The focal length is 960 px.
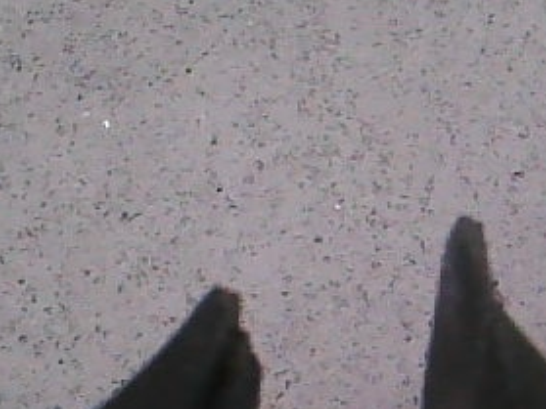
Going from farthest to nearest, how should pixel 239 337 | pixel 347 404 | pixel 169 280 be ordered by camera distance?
1. pixel 169 280
2. pixel 347 404
3. pixel 239 337

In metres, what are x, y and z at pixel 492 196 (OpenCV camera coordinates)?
(0.075, -0.003, 0.322)

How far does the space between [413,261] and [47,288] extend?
12.1 centimetres

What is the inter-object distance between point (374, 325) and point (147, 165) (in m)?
0.100

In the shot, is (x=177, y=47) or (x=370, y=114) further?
(x=177, y=47)

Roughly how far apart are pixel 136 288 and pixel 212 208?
0.037 meters

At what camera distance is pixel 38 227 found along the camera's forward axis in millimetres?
339

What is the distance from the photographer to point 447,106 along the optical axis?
34.0cm

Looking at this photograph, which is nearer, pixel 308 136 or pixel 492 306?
pixel 492 306

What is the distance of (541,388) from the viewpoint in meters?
0.095

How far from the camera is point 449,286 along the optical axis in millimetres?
140

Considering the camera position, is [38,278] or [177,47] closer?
[38,278]

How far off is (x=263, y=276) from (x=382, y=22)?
110 mm

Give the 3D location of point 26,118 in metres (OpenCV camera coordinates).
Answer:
(-0.090, -0.032, 0.360)

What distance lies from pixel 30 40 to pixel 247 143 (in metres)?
0.099

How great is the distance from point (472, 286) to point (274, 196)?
8.06 inches

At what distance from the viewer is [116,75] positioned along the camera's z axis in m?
0.364

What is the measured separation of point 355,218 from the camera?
325mm

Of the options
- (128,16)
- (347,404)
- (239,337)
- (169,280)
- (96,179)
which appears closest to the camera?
(239,337)

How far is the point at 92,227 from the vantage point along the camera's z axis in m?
0.337

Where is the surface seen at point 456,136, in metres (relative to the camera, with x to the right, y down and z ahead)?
(0.065, -0.024, 0.334)

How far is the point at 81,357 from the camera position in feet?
1.040

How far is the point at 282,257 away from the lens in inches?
12.70
